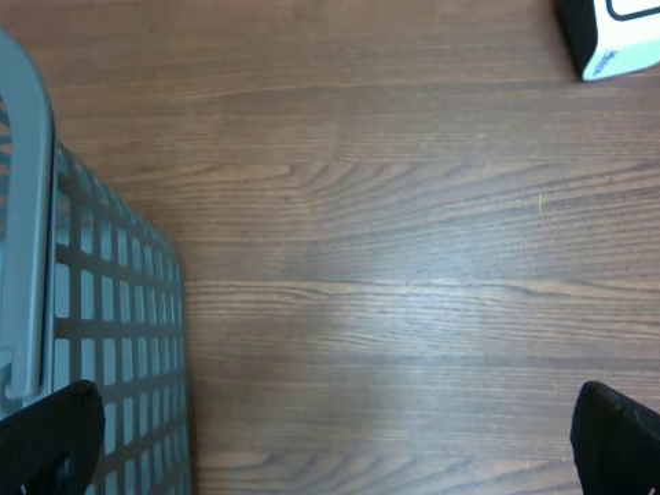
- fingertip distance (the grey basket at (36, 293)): 5 inches
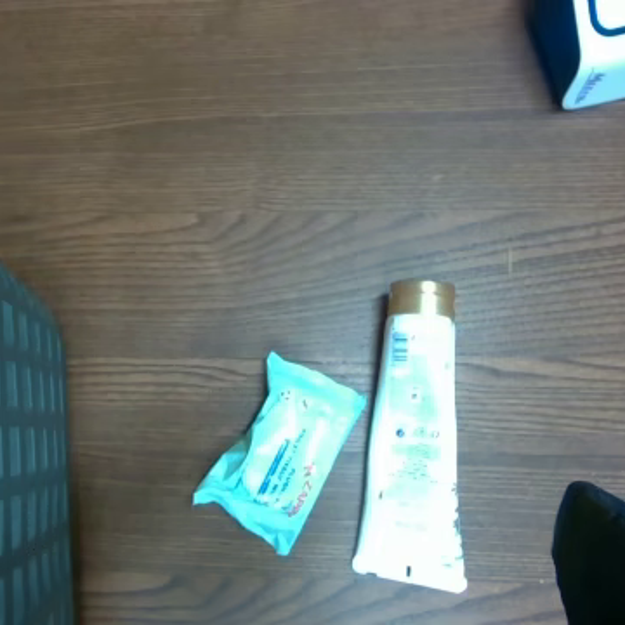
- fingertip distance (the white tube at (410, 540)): 13 inches
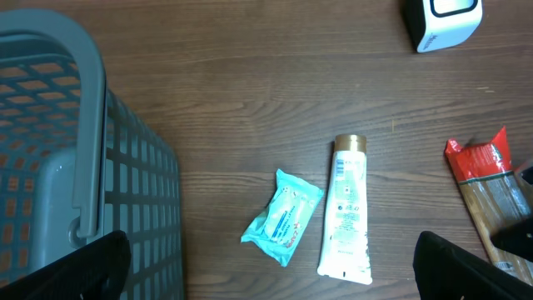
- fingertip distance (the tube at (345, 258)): 13 inches
